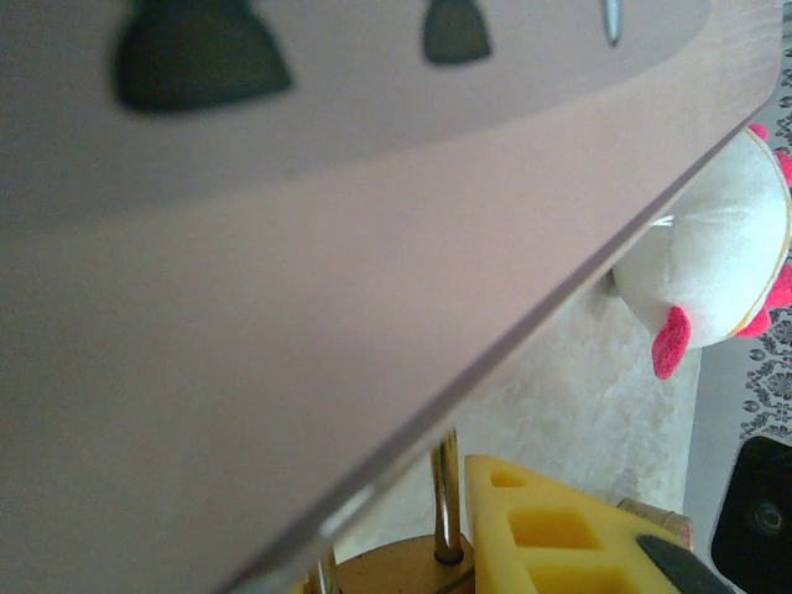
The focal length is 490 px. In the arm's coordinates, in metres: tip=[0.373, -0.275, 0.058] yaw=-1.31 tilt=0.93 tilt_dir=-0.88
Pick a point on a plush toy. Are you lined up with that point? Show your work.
Plush toy: pixel (705, 275)
Going straight down, the gripper lands at: (262, 426)
Offset right in the picture ≈ 0.202 m
Offset up in the picture ≈ 0.032 m
Picture right, in the arm's axes = (cos(yaw), sin(yaw)) = (cos(-1.31), sin(-1.31)) = (0.258, -0.966)
Picture up, in the arm's axes = (-sin(yaw), cos(yaw)) = (0.966, 0.258)
Move = offset right · picture right + offset up · picture up = 0.202 · (0.258, -0.966) + 0.032 · (0.966, 0.258) = (0.083, -0.187) m
Target = tip + move = (0.373, -0.275) + (0.083, -0.187) = (0.456, -0.462) m
Length of the move = √(0.083² + (-0.187)²) = 0.205 m
Lined up (within 0.02 m)? 0.205 ≥ 0.02, so no
